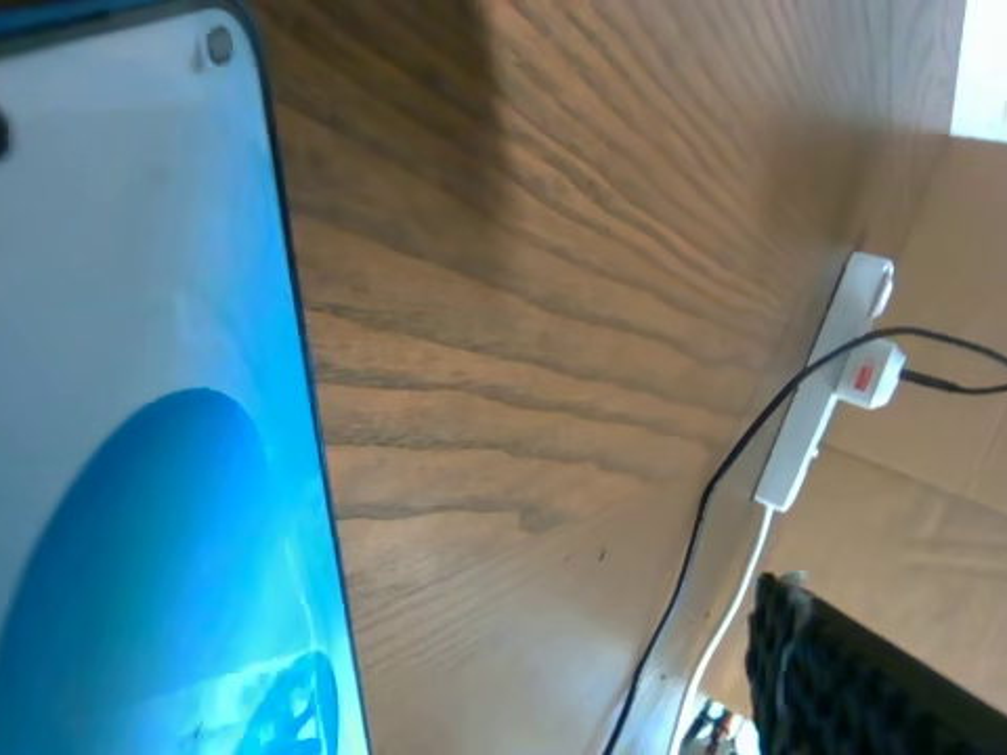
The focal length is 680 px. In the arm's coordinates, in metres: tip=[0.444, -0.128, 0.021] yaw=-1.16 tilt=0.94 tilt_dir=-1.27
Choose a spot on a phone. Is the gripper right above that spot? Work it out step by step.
Phone: pixel (74, 573)
Where the gripper would land: (329, 527)
Offset right in the picture ≈ -0.037 m
Offset up in the picture ≈ 0.024 m, after correcting for the viewing angle (in raw pixels, the point is below the landing spot)
Picture right, in the arm's axes = (cos(yaw), sin(yaw)) = (cos(-1.16), sin(-1.16)) = (0.399, -0.917)
Picture up, in the arm's axes = (-sin(yaw), cos(yaw)) = (0.917, 0.399)
Move = offset right · picture right + offset up · picture up = -0.037 · (0.399, -0.917) + 0.024 · (0.917, 0.399) = (0.007, 0.044) m
New position = tip + move = (0.444, -0.128) + (0.007, 0.044) = (0.451, -0.084) m
Distance to move = √(0.007² + 0.044²) = 0.045 m
Lined up (within 0.02 m)? 0.045 ≥ 0.02, so no
